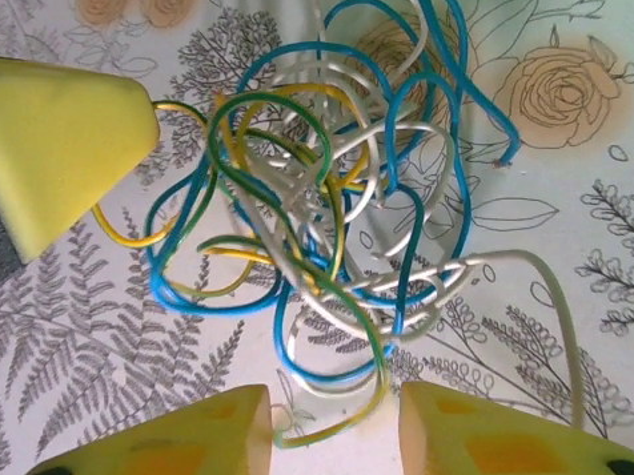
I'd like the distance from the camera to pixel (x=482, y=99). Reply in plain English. The distance from the camera to pixel (x=482, y=99) is 0.131 m.
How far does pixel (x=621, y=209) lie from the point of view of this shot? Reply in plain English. Pixel (x=621, y=209) has a depth from the camera of 0.115 m.
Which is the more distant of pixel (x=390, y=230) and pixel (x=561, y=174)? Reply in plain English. In terms of distance to the camera, between pixel (x=390, y=230) and pixel (x=561, y=174) the larger belongs to pixel (x=390, y=230).
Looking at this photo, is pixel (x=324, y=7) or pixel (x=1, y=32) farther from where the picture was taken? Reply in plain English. Comparing pixel (x=1, y=32) and pixel (x=324, y=7), the more distant object is pixel (x=1, y=32).
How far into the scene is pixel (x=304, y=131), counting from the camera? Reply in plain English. Pixel (x=304, y=131) lies at roughly 0.156 m from the camera.
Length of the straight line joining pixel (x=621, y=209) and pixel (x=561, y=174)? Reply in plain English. As the crow flies, pixel (x=621, y=209) to pixel (x=561, y=174) is 0.015 m.
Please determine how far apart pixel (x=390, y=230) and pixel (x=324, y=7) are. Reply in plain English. A string stretched from pixel (x=390, y=230) to pixel (x=324, y=7) would measure 0.075 m.
